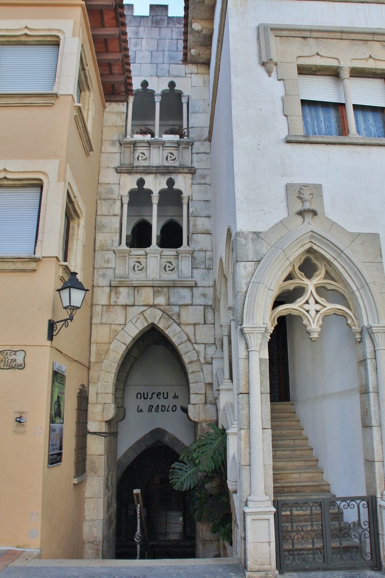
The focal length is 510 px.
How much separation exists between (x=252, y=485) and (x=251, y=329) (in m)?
1.66

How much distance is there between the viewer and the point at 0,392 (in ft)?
21.1

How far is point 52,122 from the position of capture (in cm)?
756

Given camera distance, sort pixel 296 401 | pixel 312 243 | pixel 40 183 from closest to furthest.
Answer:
pixel 312 243 → pixel 40 183 → pixel 296 401

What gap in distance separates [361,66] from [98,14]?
4.74 m

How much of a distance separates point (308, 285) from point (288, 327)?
3.81 m

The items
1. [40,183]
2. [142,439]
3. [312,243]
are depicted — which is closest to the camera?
[312,243]

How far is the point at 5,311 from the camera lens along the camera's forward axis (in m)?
6.73

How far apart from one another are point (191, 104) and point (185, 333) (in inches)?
200

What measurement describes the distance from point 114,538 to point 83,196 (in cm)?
641

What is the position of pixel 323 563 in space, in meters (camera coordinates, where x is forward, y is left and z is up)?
(5.31, -1.37, -2.88)

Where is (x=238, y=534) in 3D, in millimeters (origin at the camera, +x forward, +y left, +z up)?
(5891, -538, -2857)

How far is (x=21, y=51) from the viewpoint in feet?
26.5

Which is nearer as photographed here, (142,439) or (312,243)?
(312,243)

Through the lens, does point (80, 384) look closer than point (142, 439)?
Yes

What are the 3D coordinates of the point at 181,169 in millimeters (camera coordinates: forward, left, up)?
(10312, 230, 2440)

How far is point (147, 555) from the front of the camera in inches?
416

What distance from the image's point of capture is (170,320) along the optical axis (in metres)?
9.45

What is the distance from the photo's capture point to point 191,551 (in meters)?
11.5

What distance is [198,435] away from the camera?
8945 mm

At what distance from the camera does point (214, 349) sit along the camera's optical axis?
9359 millimetres

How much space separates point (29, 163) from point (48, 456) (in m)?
4.07

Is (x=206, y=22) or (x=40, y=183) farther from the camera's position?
(x=206, y=22)
